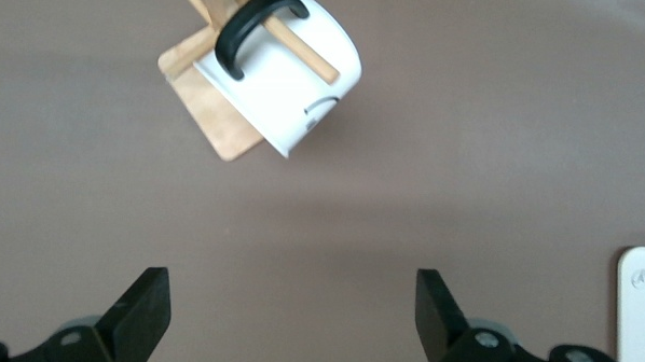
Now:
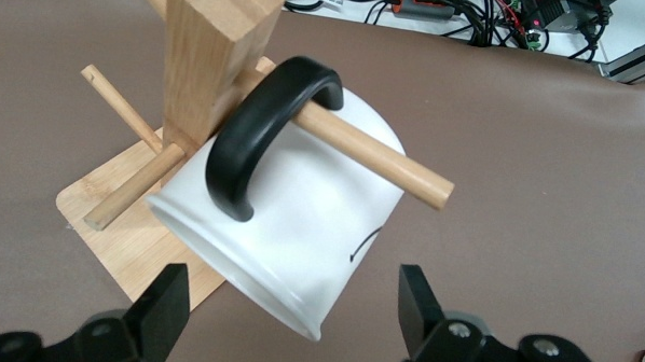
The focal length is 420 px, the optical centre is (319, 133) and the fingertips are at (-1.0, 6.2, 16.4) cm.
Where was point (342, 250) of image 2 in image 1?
[299, 106]
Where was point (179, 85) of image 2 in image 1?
out of view
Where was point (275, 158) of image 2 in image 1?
[261, 46]
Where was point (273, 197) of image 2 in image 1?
[257, 68]
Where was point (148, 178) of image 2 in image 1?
[200, 50]
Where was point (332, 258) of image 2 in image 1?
[293, 109]
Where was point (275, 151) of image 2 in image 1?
[260, 42]
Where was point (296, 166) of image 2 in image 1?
[273, 52]
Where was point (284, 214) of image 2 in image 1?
[263, 79]
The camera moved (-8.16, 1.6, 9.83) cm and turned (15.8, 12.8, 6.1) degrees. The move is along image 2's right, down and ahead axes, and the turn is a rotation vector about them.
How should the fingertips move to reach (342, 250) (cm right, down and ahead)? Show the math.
Match in image 1: (299, 106)
Lens distortion: small
With the camera's turn undone = (299, 106) rotated by (-15.8, -12.8, -6.1) degrees = (204, 232)
Shift in x = 204 - 342 = -138 px
Pixels from centre = 204 - 319 = -115 px
Depth = (focal length × move right - pixels from centre × move ahead) / shift = (420 × (-8.16) - (-115) × 9.83) / (-138) = (-3427.2 - (-1130.45)) / (-138) = -2296.75 / (-138) = 16.6 cm
Right of the camera = (x - centre x) × depth / focal length = (342 - 319) × 16.6 / 420 = 0.9 cm
Down from the camera = (y - centre y) × depth / focal length = (250 - 133) × 16.6 / 420 = 4.6 cm
From the fingertips = (right, down, depth) - fingertips = (0.9, 4.6, 16.6) - (-1.0, 6.2, 16.4) = (1.9, -1.6, 0.2) cm
Between the fingers? maybe
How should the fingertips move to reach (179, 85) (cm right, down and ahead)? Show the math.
Match in image 1: out of view, so can't triangulate
Depth ≈ 15.8 cm
Right of the camera = (x - centre x) × depth / focal length = (179 - 319) × 15.8 / 420 = -5.3 cm
Down from the camera = (y - centre y) × depth / focal length = (85 - 133) × 15.8 / 420 = -1.8 cm
From the fingertips = (right, down, depth) - fingertips = (-5.3, -1.8, 15.8) - (-1.0, 6.2, 16.4) = (-4.3, -8.0, -0.6) cm
Between the fingers? no
